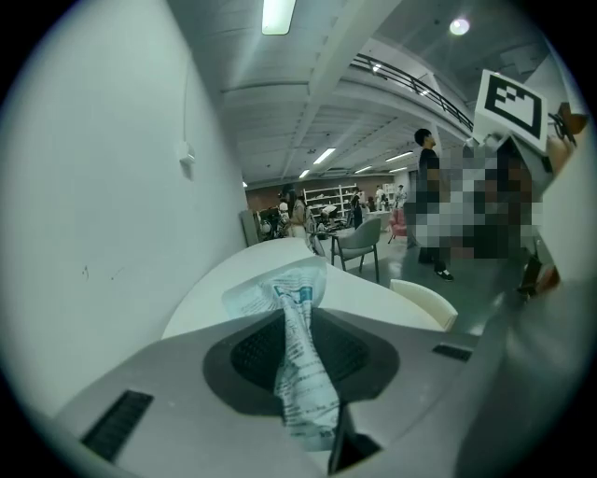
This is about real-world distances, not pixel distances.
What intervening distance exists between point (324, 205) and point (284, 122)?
3.110 metres

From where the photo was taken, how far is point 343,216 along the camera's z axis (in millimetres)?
4868

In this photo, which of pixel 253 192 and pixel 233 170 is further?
pixel 253 192

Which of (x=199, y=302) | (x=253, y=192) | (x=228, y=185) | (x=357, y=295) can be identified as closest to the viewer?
(x=357, y=295)

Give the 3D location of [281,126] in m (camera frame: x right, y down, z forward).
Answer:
(-0.305, -2.187, 2.246)

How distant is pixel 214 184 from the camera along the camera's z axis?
884mm

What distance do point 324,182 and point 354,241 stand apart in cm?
405.8

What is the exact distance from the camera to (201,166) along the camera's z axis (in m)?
0.702

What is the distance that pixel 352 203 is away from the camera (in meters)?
4.223

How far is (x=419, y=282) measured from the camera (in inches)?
50.67

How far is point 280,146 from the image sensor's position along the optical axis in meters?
3.056

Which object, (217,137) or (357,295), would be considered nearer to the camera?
(357,295)

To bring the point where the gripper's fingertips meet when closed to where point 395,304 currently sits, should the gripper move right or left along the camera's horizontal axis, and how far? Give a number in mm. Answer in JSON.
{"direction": "right", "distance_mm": 215}

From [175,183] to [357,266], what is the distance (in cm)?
217.4

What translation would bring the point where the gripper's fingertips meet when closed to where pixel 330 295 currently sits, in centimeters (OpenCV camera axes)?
(7.9, 8.8, 23.6)

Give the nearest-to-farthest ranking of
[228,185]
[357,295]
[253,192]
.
[357,295] < [228,185] < [253,192]

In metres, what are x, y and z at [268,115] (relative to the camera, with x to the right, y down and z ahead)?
(-0.478, -2.069, 1.837)

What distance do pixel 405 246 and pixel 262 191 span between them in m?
4.712

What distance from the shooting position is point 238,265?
0.659m

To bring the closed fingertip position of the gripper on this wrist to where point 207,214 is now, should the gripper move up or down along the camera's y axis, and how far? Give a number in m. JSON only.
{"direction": "up", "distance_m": 0.209}

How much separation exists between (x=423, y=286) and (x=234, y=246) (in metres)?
1.997

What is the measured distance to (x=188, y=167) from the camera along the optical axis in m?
0.550

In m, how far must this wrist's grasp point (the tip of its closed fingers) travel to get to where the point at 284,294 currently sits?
0.021

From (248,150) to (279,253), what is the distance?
3289mm

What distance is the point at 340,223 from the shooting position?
4915mm

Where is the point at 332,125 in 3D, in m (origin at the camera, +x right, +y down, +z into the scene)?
(0.744, -2.438, 2.438)
